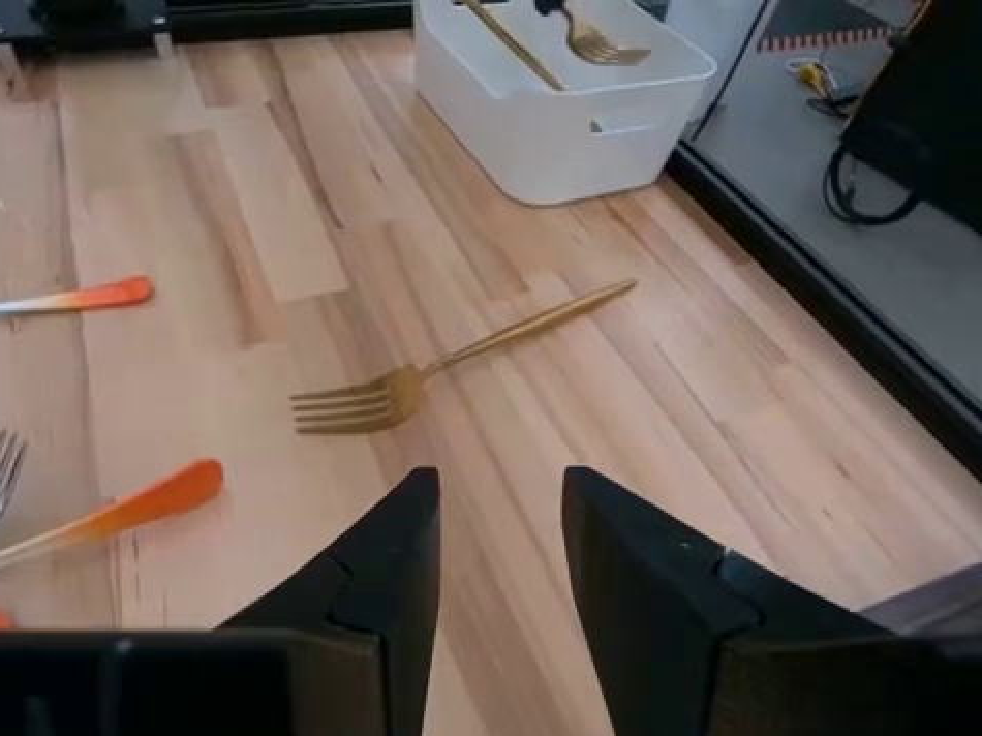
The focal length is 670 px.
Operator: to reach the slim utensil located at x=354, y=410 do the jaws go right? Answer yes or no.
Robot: No.
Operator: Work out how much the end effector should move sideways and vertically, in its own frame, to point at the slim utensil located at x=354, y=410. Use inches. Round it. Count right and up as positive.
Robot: [-2, -3]
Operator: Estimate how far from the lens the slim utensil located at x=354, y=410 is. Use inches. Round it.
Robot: 12
